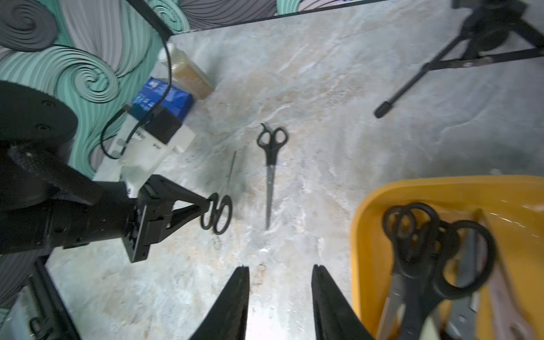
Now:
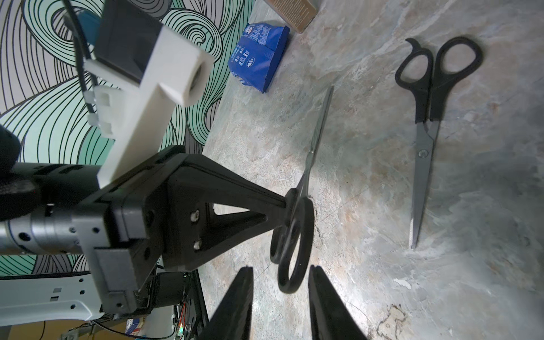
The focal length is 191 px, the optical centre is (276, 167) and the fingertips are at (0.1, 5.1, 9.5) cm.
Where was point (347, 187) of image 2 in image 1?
[236, 205]
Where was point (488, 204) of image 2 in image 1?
[291, 201]
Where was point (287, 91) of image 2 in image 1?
[192, 139]
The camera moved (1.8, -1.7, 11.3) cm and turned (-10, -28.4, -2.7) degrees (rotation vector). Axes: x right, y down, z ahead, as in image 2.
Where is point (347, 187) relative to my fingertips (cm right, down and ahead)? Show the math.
Match in image 1: (236, 205)
Lens distortion: small, but non-square pixels can throw off triangulation
Depth: about 18.9 cm
Right of the camera = (x - centre x) * depth / focal length = (347 - 276) * 18.9 / 191 = 7.0 cm
Down from the camera = (y - centre y) * depth / focal length = (187 - 167) * 18.9 / 191 = 2.0 cm
From the fingertips = (right, down, depth) - fingertips = (7.0, 2.0, 18.9) - (0.1, 5.1, 9.5) = (6.9, -3.1, 9.4) cm
Between the fingers? no
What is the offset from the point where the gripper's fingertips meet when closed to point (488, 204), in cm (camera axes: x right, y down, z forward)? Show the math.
Match in image 1: (291, 201)
Lens distortion: small
Corrected for the turn = (291, 201) rotated by (10, 28.4, 2.7) degrees = (397, 173)
Disparity in x = 397 - 488 = -91 px
Pixels from centre = 397 - 276 = 121 px
Depth = (focal length * move right - pixels from centre * move ahead) / disparity = (191 * 1.8 - 121 * 11.3) / (-91) = (343.8 - 1367.3) / (-91) = -1023.5 / (-91) = 11.2 cm
Right of the camera: about 12.4 cm
Down from the camera: about 2.0 cm
From the fingertips = (right, down, depth) - fingertips = (12.4, 2.0, 11.2) - (0.1, 5.1, 9.5) = (12.3, -3.1, 1.7) cm
Between the fingers? no
